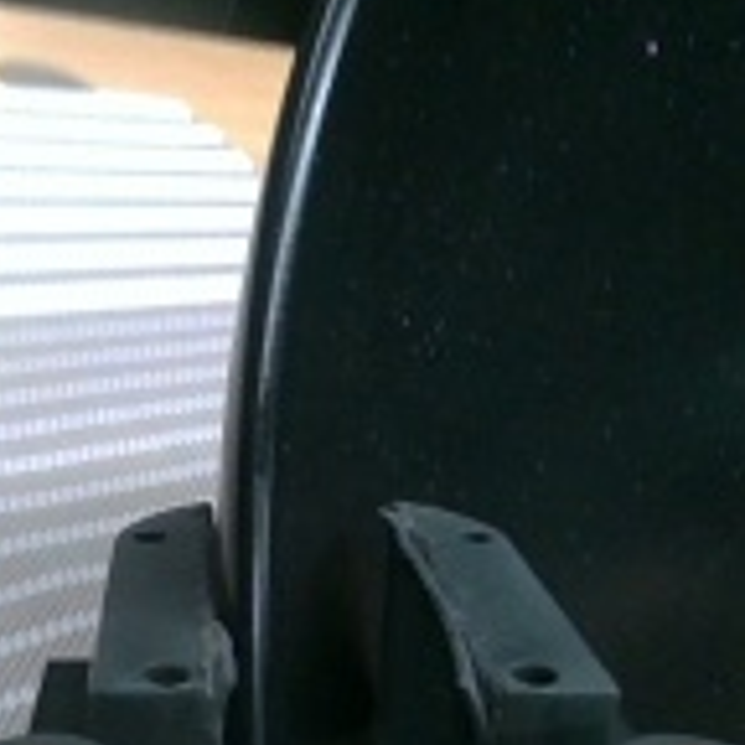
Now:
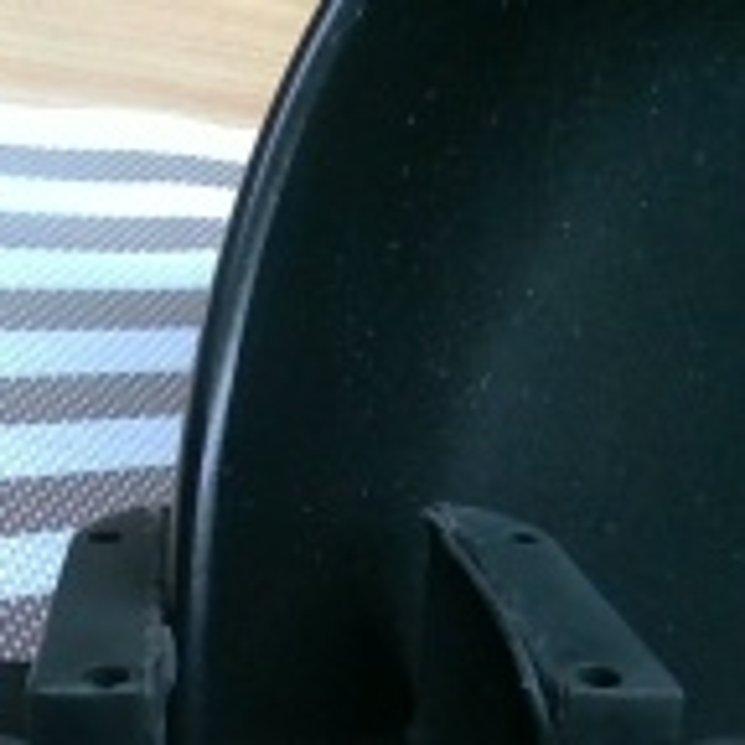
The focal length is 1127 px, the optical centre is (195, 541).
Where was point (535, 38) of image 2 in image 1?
moved
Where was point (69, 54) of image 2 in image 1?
out of view
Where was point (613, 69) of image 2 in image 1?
moved
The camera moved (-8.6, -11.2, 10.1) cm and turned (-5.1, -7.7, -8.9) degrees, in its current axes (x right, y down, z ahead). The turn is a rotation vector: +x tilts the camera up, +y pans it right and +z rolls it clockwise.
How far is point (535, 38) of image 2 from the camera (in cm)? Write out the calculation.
In image 1: it moved, so can't triangulate
Depth ~ 11.7 cm
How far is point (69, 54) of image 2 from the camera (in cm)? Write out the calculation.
In image 1: out of view, so can't triangulate
Depth ~ 27.2 cm
